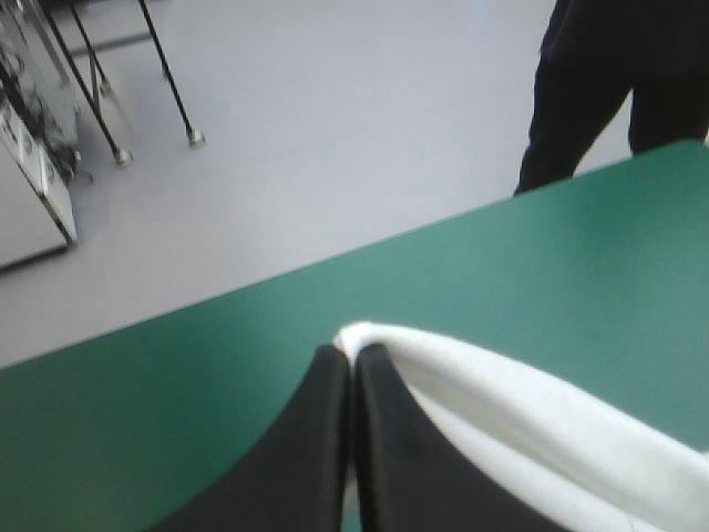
Is point (256, 196) or is point (336, 324) the farther one from the camera?
Answer:
Point (256, 196).
Which is the closer of the two, point (52, 341) or point (706, 402)?
Answer:
Point (706, 402).
distance from camera to point (273, 175)? (in feet) A rough figure will do.
Answer:
8 feet.
Estimate, in the real 3D scene, the distance from point (273, 175) to point (336, 324). (in feet) A rough figure will do.
Answer:
6 feet.
